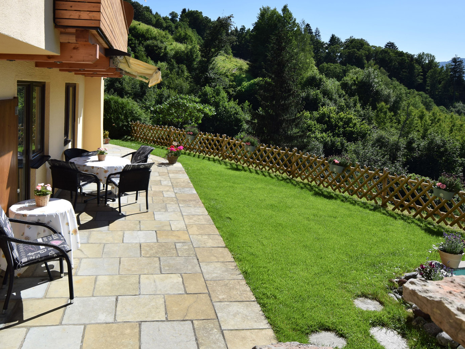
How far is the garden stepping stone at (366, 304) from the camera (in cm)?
460.5
